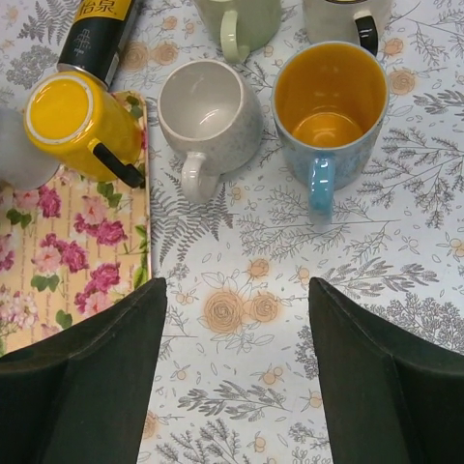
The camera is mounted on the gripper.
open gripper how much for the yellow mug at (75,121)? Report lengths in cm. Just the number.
8.0
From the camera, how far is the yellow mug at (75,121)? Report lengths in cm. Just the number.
34.5
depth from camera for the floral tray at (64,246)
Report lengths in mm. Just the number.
424
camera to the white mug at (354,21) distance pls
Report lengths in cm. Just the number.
33.0
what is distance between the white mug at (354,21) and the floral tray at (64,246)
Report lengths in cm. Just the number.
37.0
